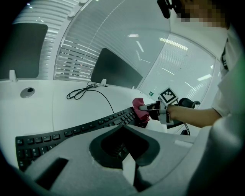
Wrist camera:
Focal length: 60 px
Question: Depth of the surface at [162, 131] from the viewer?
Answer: 0.287m

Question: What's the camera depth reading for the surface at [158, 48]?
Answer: 0.755m

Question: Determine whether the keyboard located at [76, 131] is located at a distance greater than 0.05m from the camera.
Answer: yep

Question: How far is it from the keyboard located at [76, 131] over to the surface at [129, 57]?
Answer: 0.634m

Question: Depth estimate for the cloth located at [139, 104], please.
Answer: 0.318m

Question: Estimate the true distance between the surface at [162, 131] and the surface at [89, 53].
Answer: 0.651m

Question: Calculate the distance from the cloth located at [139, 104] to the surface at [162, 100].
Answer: 0.125m

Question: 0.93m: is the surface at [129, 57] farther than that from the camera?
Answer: nope

